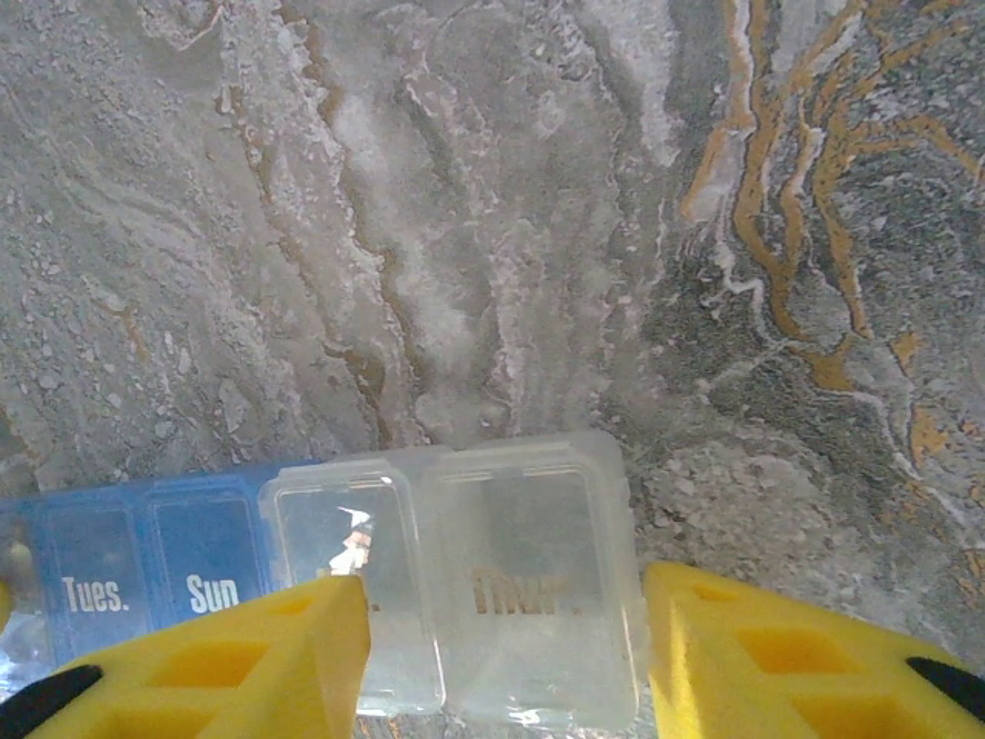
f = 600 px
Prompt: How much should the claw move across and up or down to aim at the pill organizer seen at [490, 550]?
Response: 0.00 meters left; 0.01 meters up

